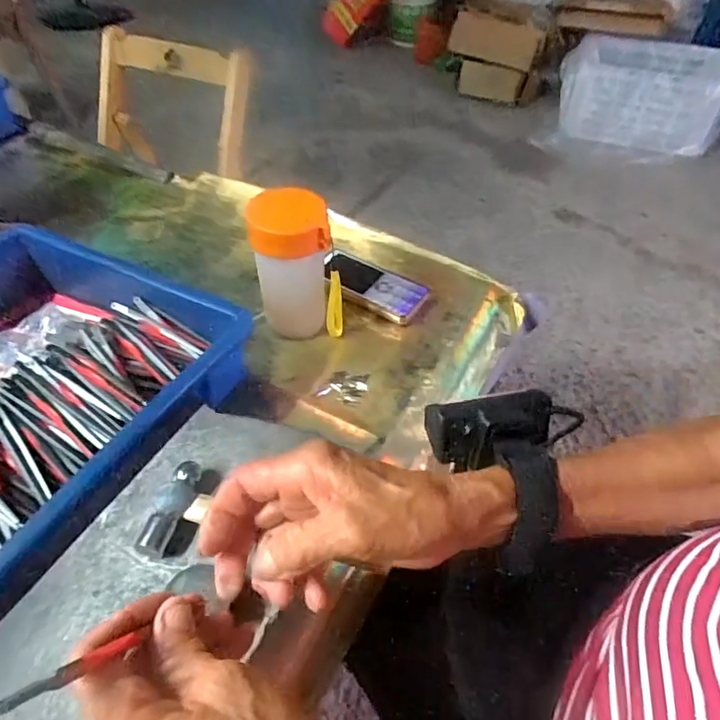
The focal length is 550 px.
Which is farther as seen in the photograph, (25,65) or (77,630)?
(25,65)

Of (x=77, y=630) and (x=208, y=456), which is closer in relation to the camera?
(x=77, y=630)

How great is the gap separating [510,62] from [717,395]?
146.9 cm

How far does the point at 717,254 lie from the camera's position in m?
1.550

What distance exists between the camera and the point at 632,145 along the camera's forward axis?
186.9 cm

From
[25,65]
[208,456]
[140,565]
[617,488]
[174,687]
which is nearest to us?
[174,687]

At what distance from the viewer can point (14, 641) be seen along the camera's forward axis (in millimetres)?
301

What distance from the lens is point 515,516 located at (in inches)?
10.57

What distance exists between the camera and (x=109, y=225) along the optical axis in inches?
26.12

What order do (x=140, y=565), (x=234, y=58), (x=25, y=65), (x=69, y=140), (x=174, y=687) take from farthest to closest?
(x=25, y=65)
(x=234, y=58)
(x=69, y=140)
(x=140, y=565)
(x=174, y=687)

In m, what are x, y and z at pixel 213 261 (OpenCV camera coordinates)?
(-0.165, -0.111, 0.616)

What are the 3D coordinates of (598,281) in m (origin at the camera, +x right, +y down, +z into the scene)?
(0.618, -0.205, 1.420)

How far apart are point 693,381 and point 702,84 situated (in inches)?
48.08

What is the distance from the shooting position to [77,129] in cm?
190.0

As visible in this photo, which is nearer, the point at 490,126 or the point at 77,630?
the point at 77,630

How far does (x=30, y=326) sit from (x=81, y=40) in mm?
2209

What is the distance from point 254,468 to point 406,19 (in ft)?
9.081

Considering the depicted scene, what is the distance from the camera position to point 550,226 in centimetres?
159.4

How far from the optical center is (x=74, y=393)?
0.410 metres

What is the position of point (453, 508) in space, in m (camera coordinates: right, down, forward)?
(0.042, 0.067, 0.248)

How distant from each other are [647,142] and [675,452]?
1942mm

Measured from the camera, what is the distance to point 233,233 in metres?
0.652

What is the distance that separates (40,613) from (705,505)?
37.2cm
